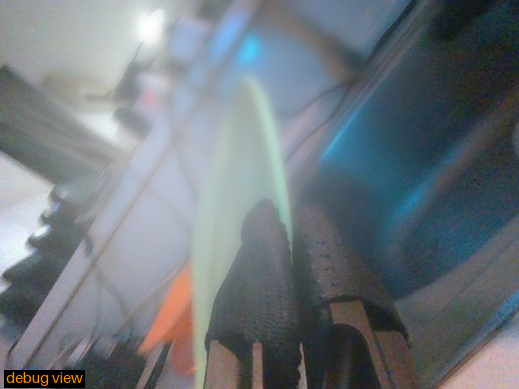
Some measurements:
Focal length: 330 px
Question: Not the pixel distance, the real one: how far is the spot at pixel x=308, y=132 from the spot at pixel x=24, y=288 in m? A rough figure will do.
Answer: 0.69 m

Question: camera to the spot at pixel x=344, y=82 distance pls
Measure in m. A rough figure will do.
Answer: 0.55 m

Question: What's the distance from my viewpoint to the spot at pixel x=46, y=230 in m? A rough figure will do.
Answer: 0.70 m

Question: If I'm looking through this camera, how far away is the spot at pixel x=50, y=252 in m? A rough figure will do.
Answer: 0.71 m

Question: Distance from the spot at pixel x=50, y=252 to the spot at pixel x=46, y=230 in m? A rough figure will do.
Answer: 0.05 m

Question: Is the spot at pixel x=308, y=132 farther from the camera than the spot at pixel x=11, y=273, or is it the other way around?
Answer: the spot at pixel x=11, y=273

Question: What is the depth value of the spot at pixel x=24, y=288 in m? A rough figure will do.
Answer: 0.70 m

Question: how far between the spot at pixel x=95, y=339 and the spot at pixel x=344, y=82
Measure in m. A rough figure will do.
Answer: 0.69 m

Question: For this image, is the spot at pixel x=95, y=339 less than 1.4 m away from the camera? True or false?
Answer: true

